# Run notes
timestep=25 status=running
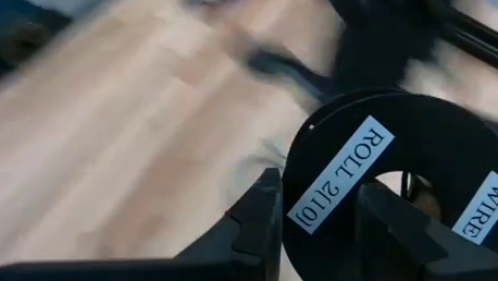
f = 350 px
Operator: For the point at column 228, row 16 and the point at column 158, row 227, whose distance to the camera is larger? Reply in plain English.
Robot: For the point at column 228, row 16 versus the point at column 158, row 227, the deeper object is the point at column 228, row 16.
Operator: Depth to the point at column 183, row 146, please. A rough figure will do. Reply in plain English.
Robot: From where the picture was taken, the point at column 183, row 146 is about 0.43 meters away.
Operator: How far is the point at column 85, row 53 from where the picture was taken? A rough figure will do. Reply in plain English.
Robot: Looking through the camera, the point at column 85, row 53 is about 0.46 meters away.
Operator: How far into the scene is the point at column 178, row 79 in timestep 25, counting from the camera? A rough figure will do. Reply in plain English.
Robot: Seen from the camera, the point at column 178, row 79 in timestep 25 lies at a depth of 0.47 meters.
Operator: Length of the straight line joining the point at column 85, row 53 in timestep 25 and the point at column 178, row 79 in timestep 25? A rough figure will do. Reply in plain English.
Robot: From the point at column 85, row 53 in timestep 25 to the point at column 178, row 79 in timestep 25 it is 0.12 meters.
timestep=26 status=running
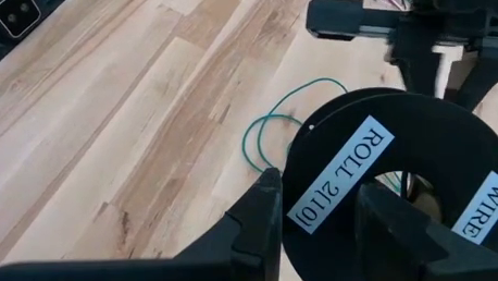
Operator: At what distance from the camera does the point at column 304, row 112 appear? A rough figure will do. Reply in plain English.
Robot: The distance from the camera to the point at column 304, row 112 comes out to 0.41 meters.
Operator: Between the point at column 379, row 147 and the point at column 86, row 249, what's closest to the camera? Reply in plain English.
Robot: Of the point at column 379, row 147 and the point at column 86, row 249, the camera is closer to the point at column 379, row 147.
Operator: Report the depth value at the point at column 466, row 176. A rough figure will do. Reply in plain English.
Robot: The camera sees the point at column 466, row 176 at a depth of 0.10 meters.
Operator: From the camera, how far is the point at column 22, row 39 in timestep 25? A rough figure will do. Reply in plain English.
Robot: The estimated depth of the point at column 22, row 39 in timestep 25 from the camera is 0.41 meters.
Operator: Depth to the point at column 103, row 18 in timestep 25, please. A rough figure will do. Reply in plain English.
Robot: The point at column 103, row 18 in timestep 25 has a depth from the camera of 0.49 meters.
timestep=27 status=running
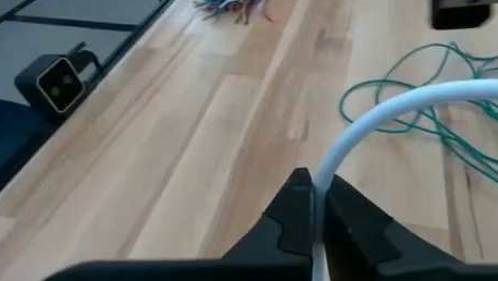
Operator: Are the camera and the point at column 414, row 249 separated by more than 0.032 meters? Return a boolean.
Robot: True
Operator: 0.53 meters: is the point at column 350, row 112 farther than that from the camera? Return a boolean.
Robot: False
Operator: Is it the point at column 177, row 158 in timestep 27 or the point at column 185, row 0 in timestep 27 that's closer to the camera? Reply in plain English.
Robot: When the point at column 177, row 158 in timestep 27 and the point at column 185, row 0 in timestep 27 are compared by distance to the camera, the closer is the point at column 177, row 158 in timestep 27.
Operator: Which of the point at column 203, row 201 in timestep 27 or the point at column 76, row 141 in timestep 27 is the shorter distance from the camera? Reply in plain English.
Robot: Comparing how far the point at column 203, row 201 in timestep 27 and the point at column 76, row 141 in timestep 27 are from the camera, the nearer is the point at column 203, row 201 in timestep 27.
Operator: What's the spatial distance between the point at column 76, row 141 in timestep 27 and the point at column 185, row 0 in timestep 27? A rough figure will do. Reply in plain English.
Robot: The point at column 185, row 0 in timestep 27 lies at a distance from the point at column 76, row 141 in timestep 27 of about 0.28 meters.
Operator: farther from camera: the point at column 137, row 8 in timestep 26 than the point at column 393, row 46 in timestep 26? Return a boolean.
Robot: True
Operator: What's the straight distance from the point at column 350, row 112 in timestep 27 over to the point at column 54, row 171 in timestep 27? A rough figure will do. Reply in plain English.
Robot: The real-world distance between the point at column 350, row 112 in timestep 27 and the point at column 54, row 171 in timestep 27 is approximately 0.27 meters.
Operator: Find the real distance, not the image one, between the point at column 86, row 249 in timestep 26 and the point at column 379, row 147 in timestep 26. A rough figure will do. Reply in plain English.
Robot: The straight-line distance between the point at column 86, row 249 in timestep 26 and the point at column 379, row 147 in timestep 26 is 0.32 meters.
